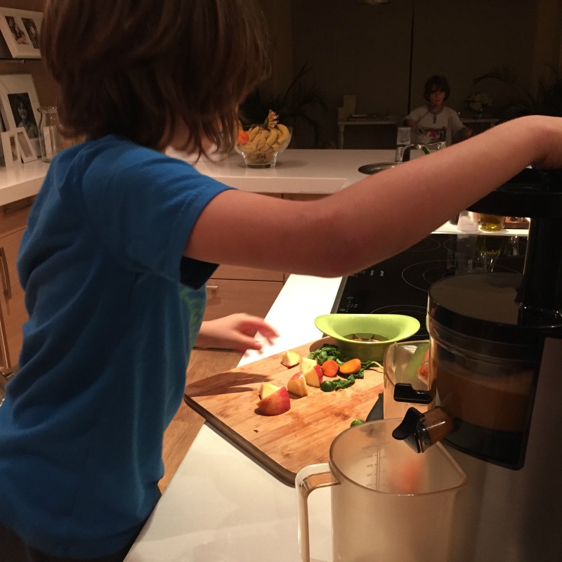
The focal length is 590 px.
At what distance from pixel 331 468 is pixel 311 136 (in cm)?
679

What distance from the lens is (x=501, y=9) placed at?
6539mm

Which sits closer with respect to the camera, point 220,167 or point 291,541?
point 291,541

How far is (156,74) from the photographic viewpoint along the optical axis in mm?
585

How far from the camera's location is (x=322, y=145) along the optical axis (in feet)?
23.0

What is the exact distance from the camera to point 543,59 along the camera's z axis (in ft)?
21.2

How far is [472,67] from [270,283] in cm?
517

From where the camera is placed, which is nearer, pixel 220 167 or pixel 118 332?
pixel 118 332

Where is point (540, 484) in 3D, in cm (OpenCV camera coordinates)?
(21, 17, 48)

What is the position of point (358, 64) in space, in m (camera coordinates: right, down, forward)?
(0.92, -2.55, 6.95)

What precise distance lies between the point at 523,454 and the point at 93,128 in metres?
0.53

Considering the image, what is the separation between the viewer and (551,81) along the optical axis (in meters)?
6.31

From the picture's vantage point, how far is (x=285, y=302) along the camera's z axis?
4.25ft

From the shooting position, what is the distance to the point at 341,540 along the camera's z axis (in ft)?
1.79

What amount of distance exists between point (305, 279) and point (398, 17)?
20.5ft

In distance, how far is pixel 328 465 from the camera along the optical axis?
0.55 meters

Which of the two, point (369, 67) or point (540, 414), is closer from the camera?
point (540, 414)

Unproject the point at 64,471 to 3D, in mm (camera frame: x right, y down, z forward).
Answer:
(-255, 224, 695)

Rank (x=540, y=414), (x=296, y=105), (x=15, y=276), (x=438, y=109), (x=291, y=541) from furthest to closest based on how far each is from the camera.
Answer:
(x=296, y=105) > (x=438, y=109) > (x=15, y=276) > (x=291, y=541) > (x=540, y=414)

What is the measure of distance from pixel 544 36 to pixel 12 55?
5.75 meters

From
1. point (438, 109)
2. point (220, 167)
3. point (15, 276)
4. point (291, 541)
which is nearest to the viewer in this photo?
point (291, 541)

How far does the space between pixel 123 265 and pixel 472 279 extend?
342 mm

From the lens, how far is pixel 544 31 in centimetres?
647
